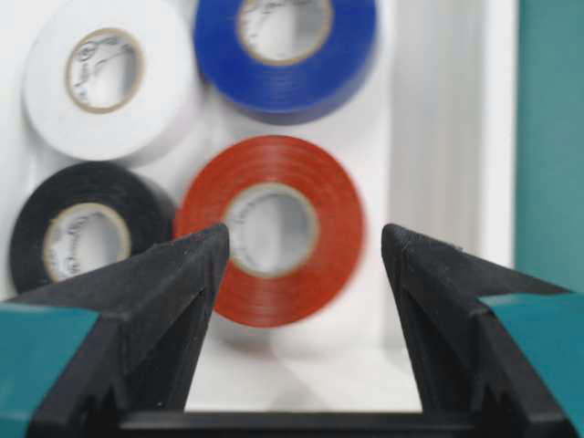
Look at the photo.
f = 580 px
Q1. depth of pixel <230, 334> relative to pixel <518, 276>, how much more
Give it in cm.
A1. 12.1 cm

